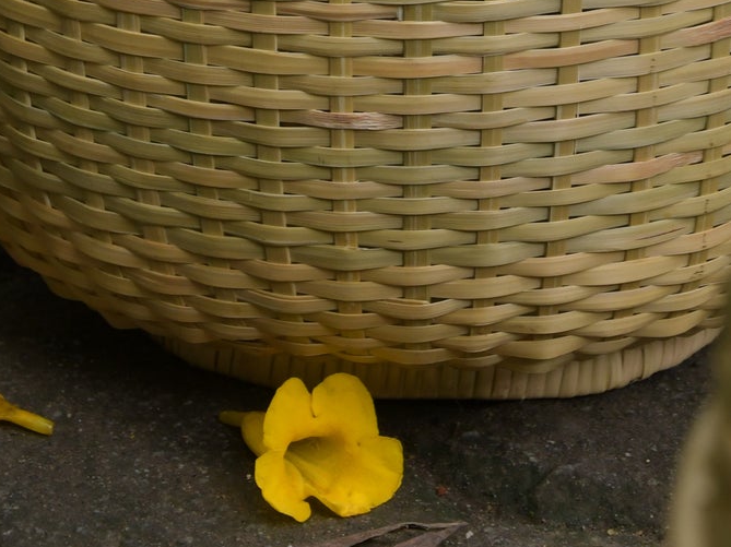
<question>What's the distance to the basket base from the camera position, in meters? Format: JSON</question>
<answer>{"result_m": 0.902}</answer>
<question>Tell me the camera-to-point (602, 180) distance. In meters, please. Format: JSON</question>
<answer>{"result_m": 0.844}</answer>
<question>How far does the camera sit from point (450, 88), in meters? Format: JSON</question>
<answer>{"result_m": 0.831}</answer>
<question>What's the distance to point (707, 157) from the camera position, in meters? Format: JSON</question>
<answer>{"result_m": 0.854}</answer>
